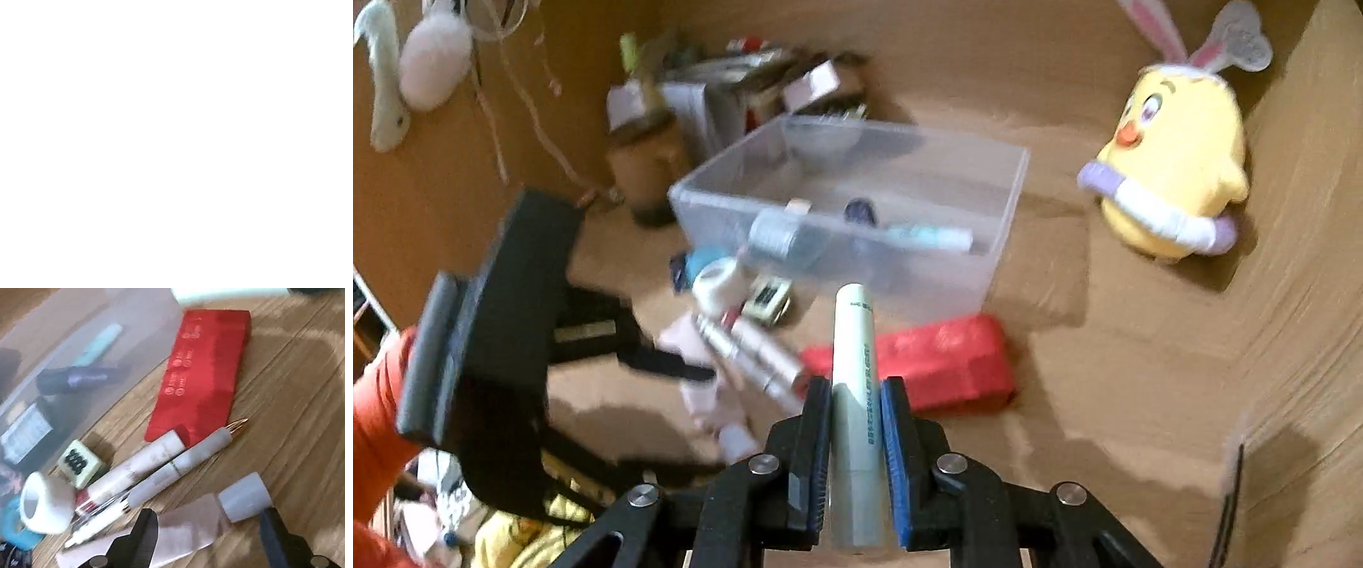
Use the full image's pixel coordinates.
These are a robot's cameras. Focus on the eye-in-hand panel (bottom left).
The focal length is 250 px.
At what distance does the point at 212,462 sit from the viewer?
0.499 ft

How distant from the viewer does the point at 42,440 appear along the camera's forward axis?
17.0 cm

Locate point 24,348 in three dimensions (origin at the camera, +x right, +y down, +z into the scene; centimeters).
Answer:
(-18.1, -9.8, 25.2)

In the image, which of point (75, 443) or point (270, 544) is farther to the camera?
point (75, 443)

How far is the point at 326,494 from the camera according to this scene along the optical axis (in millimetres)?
118

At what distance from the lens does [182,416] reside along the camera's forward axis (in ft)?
0.561

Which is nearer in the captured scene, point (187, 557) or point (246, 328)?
point (187, 557)

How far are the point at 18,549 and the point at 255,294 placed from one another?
23.1cm

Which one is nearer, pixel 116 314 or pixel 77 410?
pixel 116 314

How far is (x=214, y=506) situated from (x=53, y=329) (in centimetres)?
27.7

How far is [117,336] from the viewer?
171 millimetres

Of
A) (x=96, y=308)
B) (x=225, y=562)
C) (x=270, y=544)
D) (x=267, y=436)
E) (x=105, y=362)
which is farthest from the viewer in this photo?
(x=96, y=308)

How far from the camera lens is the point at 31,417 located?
0.153 metres

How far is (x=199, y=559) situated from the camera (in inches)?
4.83

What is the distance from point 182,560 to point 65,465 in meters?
0.105

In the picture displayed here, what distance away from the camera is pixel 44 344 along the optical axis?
0.882ft

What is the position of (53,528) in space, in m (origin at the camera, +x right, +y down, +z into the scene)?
(-0.078, 0.061, 0.137)

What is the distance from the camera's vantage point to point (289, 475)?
13.1cm

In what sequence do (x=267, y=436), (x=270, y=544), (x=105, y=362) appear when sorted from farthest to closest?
(x=105, y=362)
(x=267, y=436)
(x=270, y=544)

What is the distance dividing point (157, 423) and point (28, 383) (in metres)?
0.094

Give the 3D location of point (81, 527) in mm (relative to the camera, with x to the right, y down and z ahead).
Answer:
(-60, 61, 142)

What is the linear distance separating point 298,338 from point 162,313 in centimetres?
11.8

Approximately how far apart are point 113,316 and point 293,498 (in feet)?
0.541
